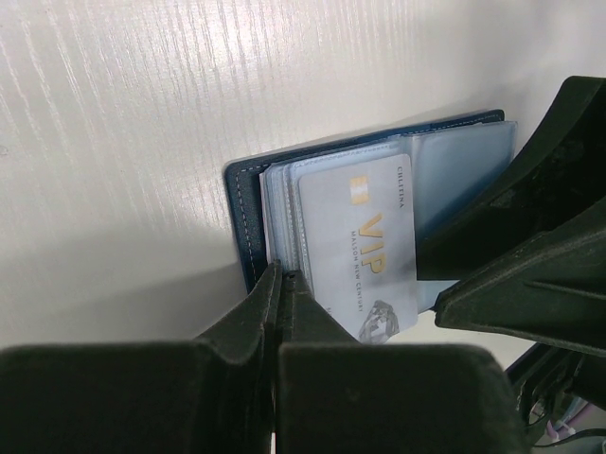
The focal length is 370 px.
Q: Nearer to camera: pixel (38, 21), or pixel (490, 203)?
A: Pixel (38, 21) is in front.
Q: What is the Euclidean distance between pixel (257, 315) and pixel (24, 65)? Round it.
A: Looks like 0.09 m.
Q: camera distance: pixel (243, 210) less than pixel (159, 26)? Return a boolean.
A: false
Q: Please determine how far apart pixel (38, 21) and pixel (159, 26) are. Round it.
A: Approximately 0.03 m.
